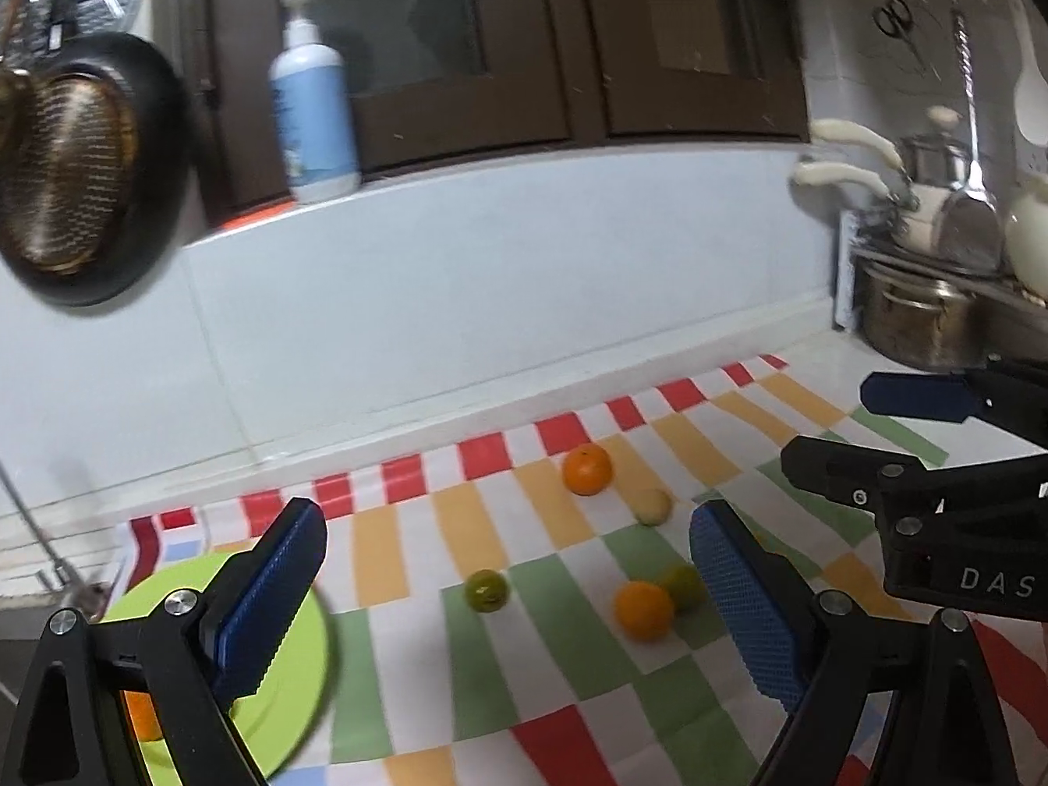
Q: Does the orange near (589, 466) measure under 5.5 centimeters across?
A: yes
Q: Moving the round lime-green plastic plate near (272, 720) horizontally to reach the orange near (589, 466): right or left?
A: right
Q: Relative to the green fruit near (484, 585), is the round lime-green plastic plate near (272, 720) on the left or the right in the image?
A: left
Q: To get the orange near (589, 466) onto the green fruit near (484, 585), is the required image direction down or up?
A: down
Q: The round lime-green plastic plate near (272, 720) is where the orange near (589, 466) needs to go. Does it have to move closer to the camera or farther from the camera?
A: closer
Q: Picture-wise, does getting the round lime-green plastic plate near (272, 720) to the orange near (589, 466) require moving it down or up?
A: up
